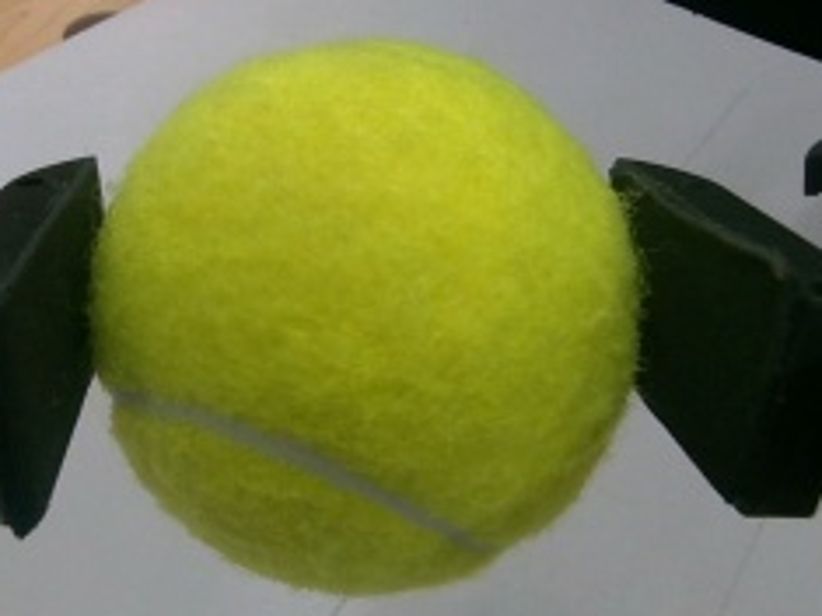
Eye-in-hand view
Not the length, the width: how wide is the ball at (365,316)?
67 millimetres
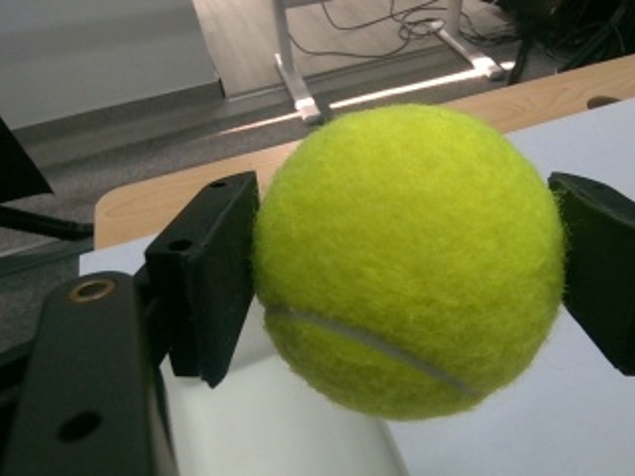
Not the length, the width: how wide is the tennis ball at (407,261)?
67 millimetres
